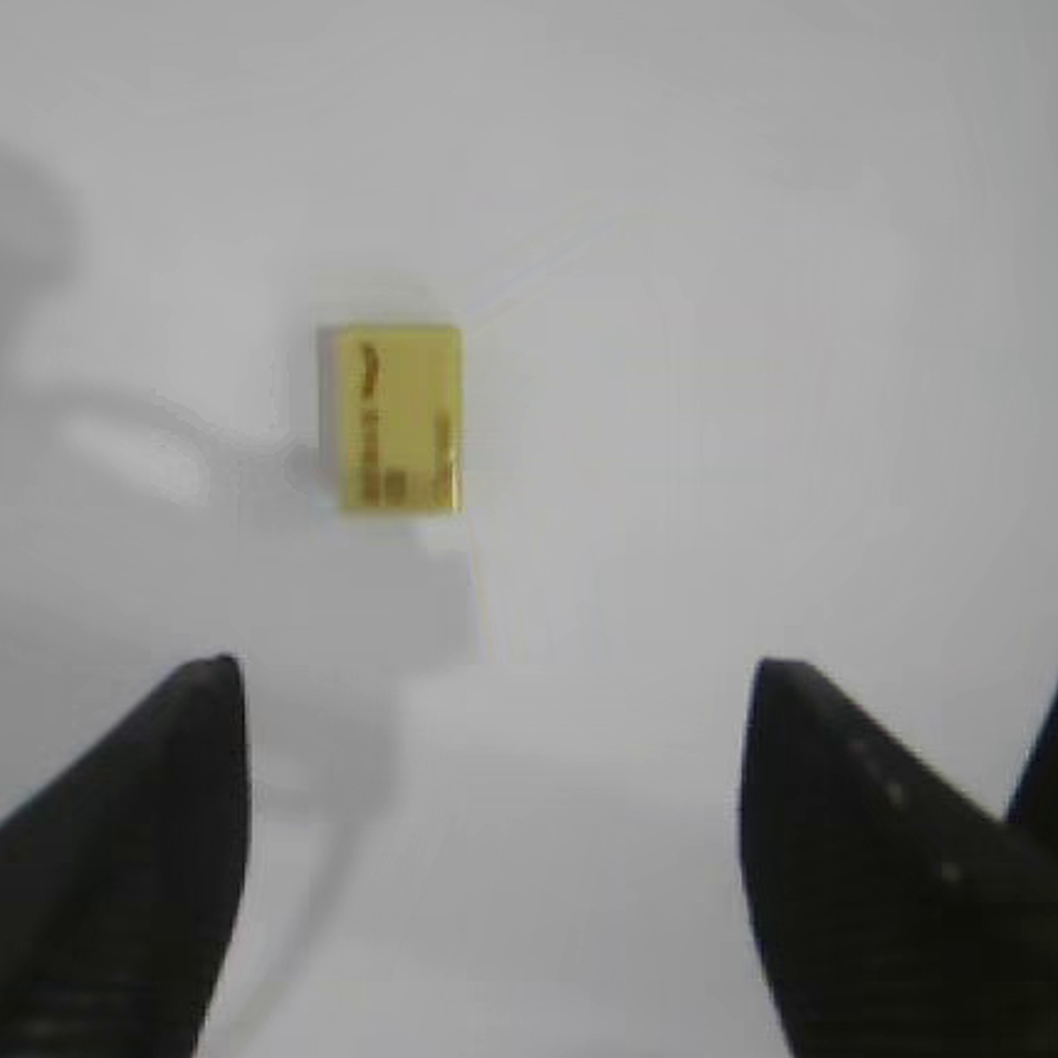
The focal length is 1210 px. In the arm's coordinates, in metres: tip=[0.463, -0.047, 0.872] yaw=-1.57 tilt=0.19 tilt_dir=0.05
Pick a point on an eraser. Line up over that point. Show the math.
Eraser: at (396, 416)
Going straight down, the gripper lands at: (492, 520)
Error right in the picture ≈ -0.017 m
Error up in the picture ≈ 0.021 m
Picture right, in the arm's axes = (cos(yaw), sin(yaw)) = (cos(-1.57), sin(-1.57)) = (0.001, -1.000)
Picture up, in the arm's axes = (-sin(yaw), cos(yaw)) = (1.000, 0.001)
Move = error right · picture right + error up · picture up = -0.017 · (0.001, -1.000) + 0.021 · (1.000, 0.001) = (0.021, 0.017) m
New position = tip + move = (0.463, -0.047) + (0.021, 0.017) = (0.484, -0.030) m
Distance to move = √(0.021² + 0.017²) = 0.027 m
Lined up to begin with (within 0.02 m)? 0.027 ≥ 0.02, so no
